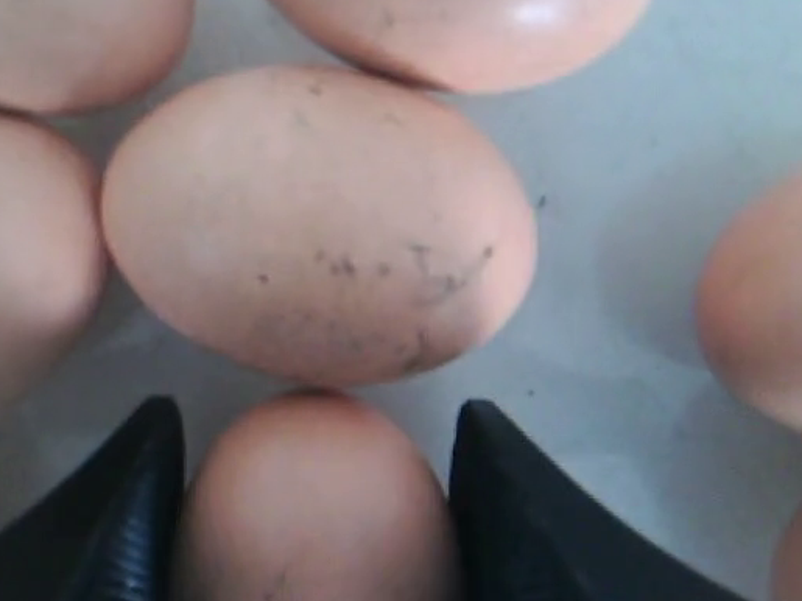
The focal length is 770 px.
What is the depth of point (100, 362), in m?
0.14
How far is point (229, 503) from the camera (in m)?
0.09
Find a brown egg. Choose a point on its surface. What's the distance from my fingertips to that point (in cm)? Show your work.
Where the fingertips would meet: pixel (321, 454), depth ≈ 12.0 cm
Brown egg: pixel (315, 545), depth ≈ 8.6 cm
Ahead = object depth - fingertip depth = 8.6 - 12.0 = -3.4 cm
Right of the fingertips ≈ 0.0 cm
Down from the fingertips ≈ 0.1 cm
Total distance = √(ahead² + right² + down²) = √((-3.4)² + 0.0² + 0.1²) = 3.4 cm
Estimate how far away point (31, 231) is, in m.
0.09
